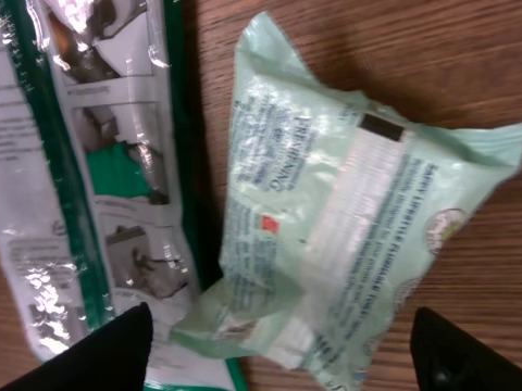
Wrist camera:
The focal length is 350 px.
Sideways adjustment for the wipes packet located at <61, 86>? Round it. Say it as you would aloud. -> left nine centimetres
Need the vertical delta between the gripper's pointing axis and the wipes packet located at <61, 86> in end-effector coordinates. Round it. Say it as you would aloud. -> up five centimetres
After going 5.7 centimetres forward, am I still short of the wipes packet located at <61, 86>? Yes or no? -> yes
